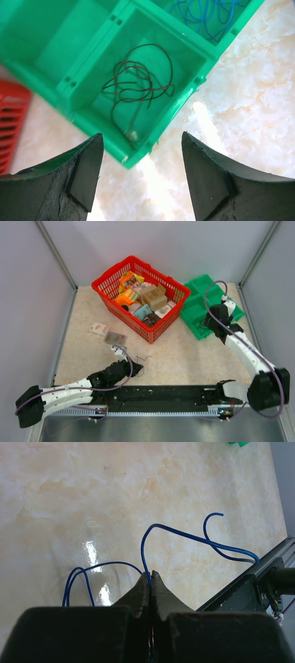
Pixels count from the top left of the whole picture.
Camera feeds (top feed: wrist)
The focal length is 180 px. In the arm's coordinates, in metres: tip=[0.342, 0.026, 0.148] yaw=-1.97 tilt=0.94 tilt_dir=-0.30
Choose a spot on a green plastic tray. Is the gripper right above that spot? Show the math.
Green plastic tray: pixel (55, 41)
Going straight down, the gripper lands at: (150, 132)
Error right in the image ≈ -0.163 m
Error up in the image ≈ 0.142 m
Image right, in the arm's axes = (cos(yaw), sin(yaw)) = (cos(-1.97), sin(-1.97)) = (-0.389, -0.921)
Image up, in the arm's axes = (-sin(yaw), cos(yaw)) = (0.921, -0.389)
Move = error right × image right + error up × image up = -0.163 × (-0.389, -0.921) + 0.142 × (0.921, -0.389) = (0.194, 0.095) m
Goal = tip + move = (0.342, 0.026) + (0.194, 0.095) = (0.536, 0.121) m
Length of the move = √(0.194² + 0.095²) = 0.216 m
Lined up (within 0.02 m)? 0.216 ≥ 0.02, so no
